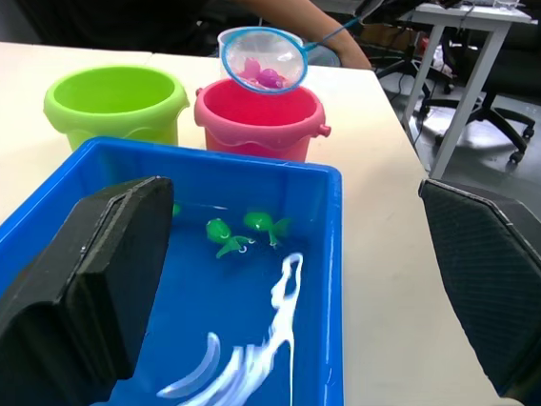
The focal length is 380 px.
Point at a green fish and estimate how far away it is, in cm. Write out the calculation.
Position in the image: (259, 221)
Edges: (244, 222), (286, 234)
Apparent size = √((286 − 244)² + (234 − 222)²) = 44 px
Real size ≈ 3.3 cm
Distance = focal length × real size / apparent size = 380 × 3.3 / 44 = 28.5 cm
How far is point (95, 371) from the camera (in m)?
0.063
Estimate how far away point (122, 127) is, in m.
0.283
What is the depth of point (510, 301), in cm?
6.5
